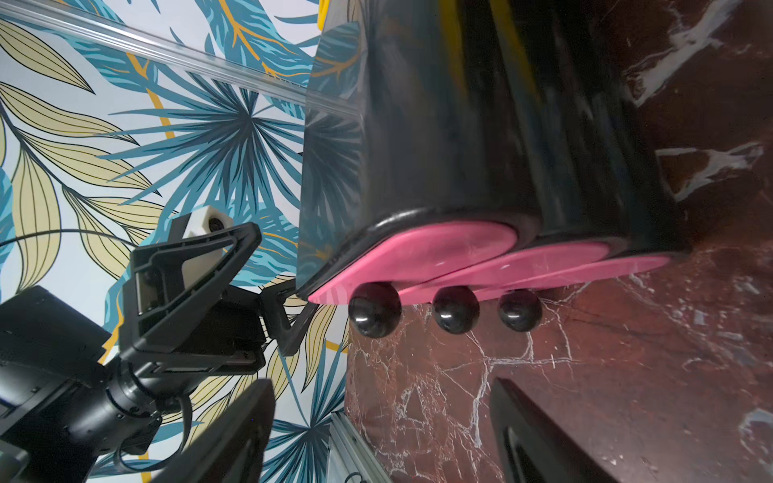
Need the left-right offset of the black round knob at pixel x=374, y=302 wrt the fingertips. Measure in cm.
0.4 centimetres left
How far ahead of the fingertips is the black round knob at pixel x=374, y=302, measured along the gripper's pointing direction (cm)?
approximately 5.0 centimetres
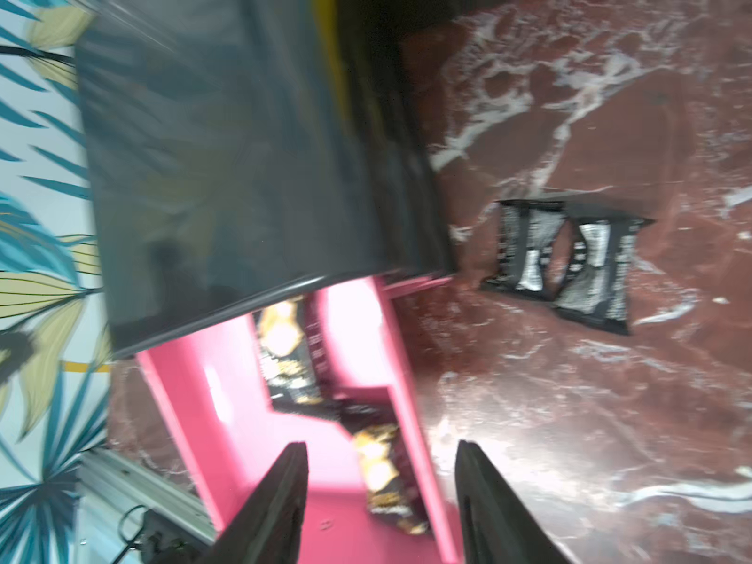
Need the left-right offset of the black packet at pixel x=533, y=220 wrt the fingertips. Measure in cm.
11.0 centimetres right
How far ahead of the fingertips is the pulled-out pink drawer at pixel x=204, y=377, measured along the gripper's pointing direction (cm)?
approximately 11.1 centimetres
